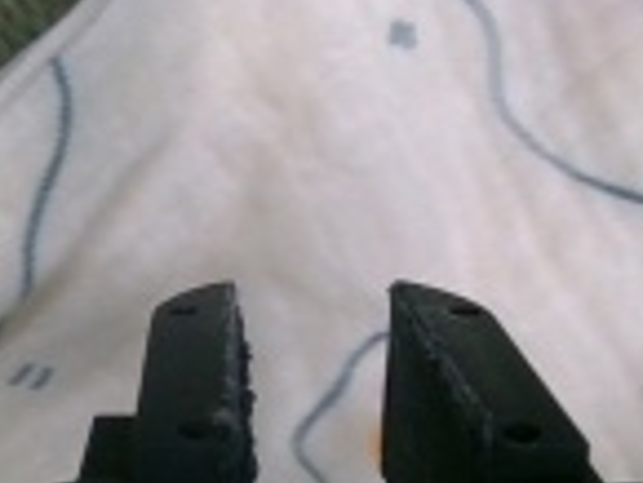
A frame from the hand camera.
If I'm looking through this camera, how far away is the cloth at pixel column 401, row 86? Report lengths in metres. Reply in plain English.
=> The camera depth at the cloth at pixel column 401, row 86 is 0.135 m.
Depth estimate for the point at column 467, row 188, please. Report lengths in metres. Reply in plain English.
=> The estimated depth of the point at column 467, row 188 from the camera is 0.138 m.
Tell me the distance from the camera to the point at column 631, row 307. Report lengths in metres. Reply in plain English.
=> The camera sees the point at column 631, row 307 at a depth of 0.139 m.
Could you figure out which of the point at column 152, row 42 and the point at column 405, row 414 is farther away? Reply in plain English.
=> Looking at the point at column 152, row 42 and the point at column 405, row 414, the one further back is the point at column 152, row 42.
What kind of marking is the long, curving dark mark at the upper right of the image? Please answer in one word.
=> Line
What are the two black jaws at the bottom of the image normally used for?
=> Gripping and holding objects
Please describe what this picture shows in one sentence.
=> The picture shows the two black jaws of an open gripper above a pale fabric decorated with curving bluish-grey lines and small marks.
